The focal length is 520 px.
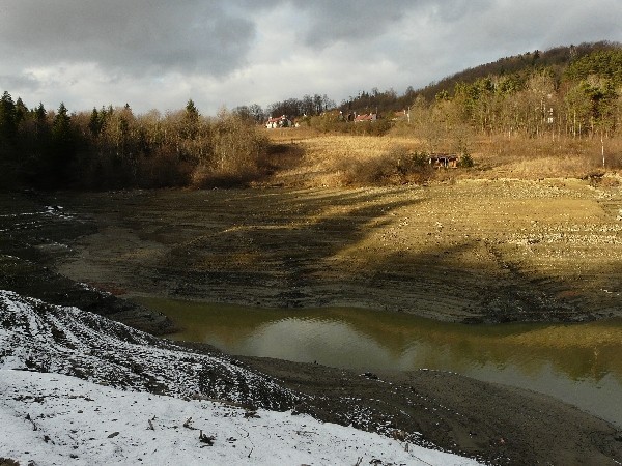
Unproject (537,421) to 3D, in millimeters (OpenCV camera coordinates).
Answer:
(6943, 5799, 16078)

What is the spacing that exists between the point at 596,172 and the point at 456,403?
154 feet

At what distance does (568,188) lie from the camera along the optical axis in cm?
4869

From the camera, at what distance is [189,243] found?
38.3m

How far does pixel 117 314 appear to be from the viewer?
2588 centimetres

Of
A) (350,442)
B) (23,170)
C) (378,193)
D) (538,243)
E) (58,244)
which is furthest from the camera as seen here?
(23,170)

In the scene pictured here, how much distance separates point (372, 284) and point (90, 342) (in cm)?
1653

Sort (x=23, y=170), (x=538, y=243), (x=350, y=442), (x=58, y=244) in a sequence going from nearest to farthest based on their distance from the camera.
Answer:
1. (x=350, y=442)
2. (x=538, y=243)
3. (x=58, y=244)
4. (x=23, y=170)

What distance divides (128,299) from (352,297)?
12.6 meters

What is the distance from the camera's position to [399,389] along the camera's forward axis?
17.5 metres

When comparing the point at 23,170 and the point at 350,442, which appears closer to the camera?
the point at 350,442

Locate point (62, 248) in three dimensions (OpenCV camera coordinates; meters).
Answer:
(-18.71, 1.13, 39.53)

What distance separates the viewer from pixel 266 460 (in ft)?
31.6

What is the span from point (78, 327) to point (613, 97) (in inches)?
3147

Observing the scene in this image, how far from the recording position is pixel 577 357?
859 inches

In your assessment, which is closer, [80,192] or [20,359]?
[20,359]

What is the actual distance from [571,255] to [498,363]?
13.6m

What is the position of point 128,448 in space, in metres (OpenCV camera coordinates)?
(-3.20, 3.78, 9.18)

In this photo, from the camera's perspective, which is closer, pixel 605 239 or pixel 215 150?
pixel 605 239

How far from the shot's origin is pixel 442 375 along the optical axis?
19734 millimetres

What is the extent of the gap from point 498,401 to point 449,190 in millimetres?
37781

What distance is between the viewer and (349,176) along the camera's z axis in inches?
2484

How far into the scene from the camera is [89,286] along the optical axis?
2917 centimetres
